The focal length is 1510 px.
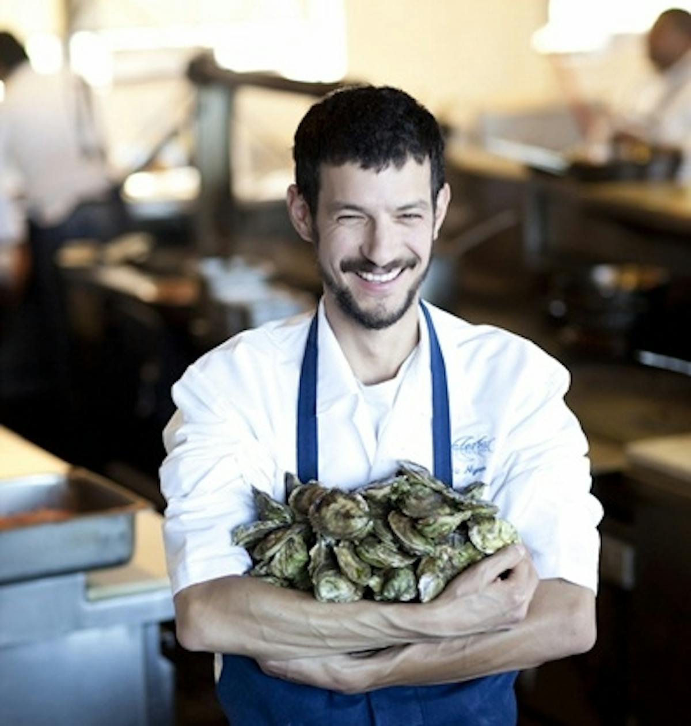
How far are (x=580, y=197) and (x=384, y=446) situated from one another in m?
2.49

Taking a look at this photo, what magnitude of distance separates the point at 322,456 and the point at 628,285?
2.05 meters

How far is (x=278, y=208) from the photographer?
5.54 metres

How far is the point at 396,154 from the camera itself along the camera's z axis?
160cm

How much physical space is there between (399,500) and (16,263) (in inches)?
181

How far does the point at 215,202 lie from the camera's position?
14.4 feet

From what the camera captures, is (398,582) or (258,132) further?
(258,132)

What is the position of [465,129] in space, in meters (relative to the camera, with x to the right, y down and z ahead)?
(0.64, -1.25, 8.10)

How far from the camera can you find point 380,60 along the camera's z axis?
26.6ft

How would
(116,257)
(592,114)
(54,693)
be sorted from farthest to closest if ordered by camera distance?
(592,114)
(116,257)
(54,693)

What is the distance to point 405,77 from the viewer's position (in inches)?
323

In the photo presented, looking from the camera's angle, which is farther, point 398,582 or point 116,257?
point 116,257

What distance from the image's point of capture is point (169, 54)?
7.51 m

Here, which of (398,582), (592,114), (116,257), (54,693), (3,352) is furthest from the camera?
(592,114)

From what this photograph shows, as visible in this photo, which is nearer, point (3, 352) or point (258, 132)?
point (3, 352)

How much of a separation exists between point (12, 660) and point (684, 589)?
1266 mm

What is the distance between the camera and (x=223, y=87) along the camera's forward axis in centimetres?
432

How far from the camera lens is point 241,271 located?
3951 millimetres

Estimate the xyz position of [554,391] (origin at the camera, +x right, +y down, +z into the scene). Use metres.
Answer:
(0.24, 0.03, 1.72)

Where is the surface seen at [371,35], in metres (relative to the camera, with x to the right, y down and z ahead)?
(0.14, -1.74, 8.05)

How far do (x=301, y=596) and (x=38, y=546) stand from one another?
0.87 m

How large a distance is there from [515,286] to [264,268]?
97 centimetres

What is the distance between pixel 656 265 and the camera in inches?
148
